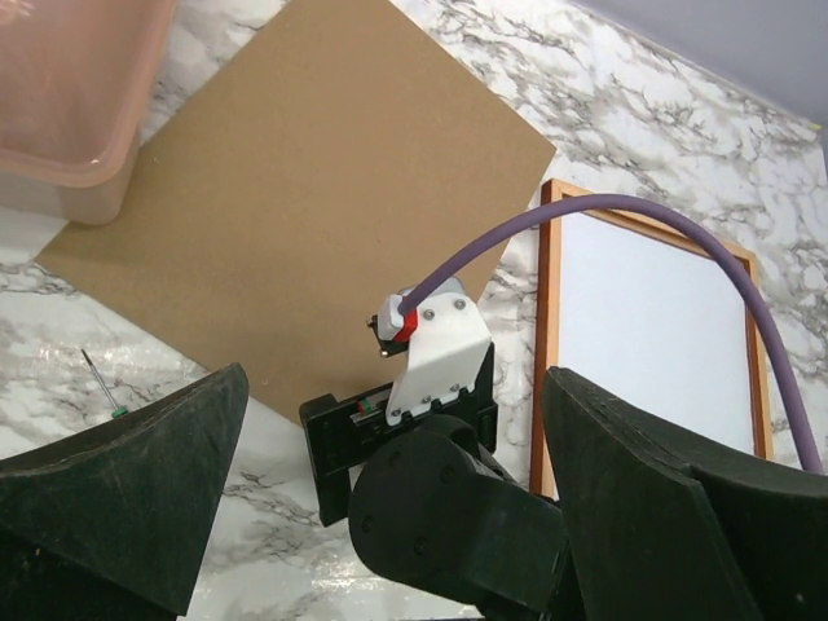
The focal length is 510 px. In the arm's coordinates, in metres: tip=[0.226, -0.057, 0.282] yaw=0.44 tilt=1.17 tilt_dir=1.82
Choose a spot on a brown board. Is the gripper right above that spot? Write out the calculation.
Brown board: at (340, 158)
Spot straight below the gripper: (266, 422)
Error right in the image ~ 0.050 m
Error up in the image ~ 0.238 m
Image right, in the arm's axes = (cos(yaw), sin(yaw)) = (cos(0.44), sin(0.44)) = (0.905, 0.426)
Image up, in the arm's axes = (-sin(yaw), cos(yaw)) = (-0.426, 0.905)
Move = error right * image right + error up * image up = 0.050 * (0.905, 0.426) + 0.238 * (-0.426, 0.905) = (-0.056, 0.237) m
Target = tip + move = (0.226, -0.057) + (-0.056, 0.237) = (0.170, 0.180) m
Length of the move = sqrt((-0.056)**2 + 0.237**2) = 0.244 m
Lined up (within 0.02 m)? 0.244 >= 0.02, so no
